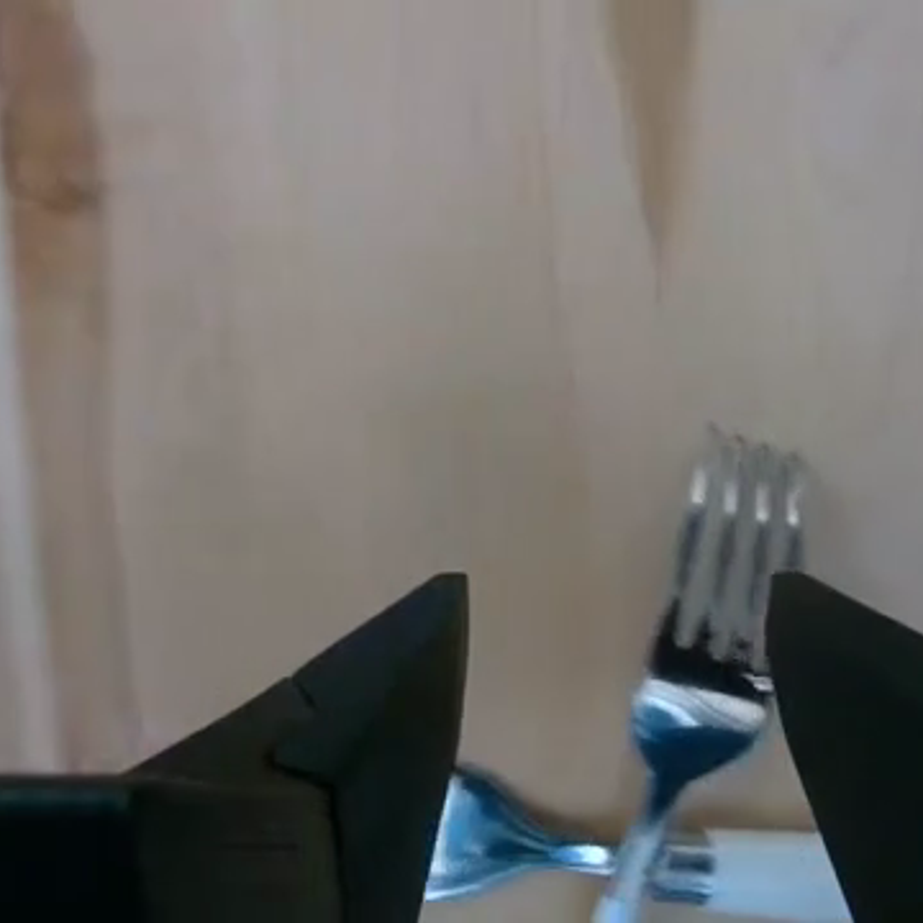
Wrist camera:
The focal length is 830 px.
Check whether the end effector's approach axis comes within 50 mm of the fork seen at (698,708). yes
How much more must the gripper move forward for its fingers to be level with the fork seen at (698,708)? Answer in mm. The fork seen at (698,708): 9 mm.
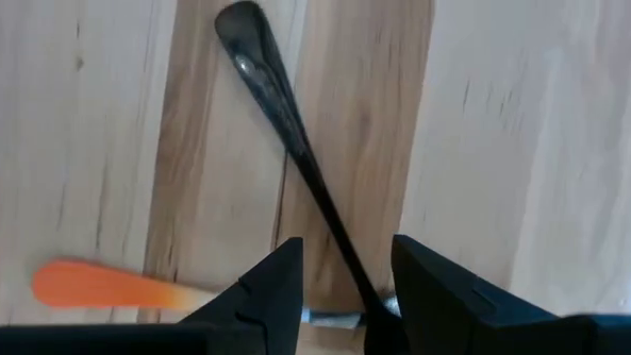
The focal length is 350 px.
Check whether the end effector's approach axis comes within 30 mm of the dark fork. no
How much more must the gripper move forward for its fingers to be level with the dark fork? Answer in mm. The dark fork: 33 mm.
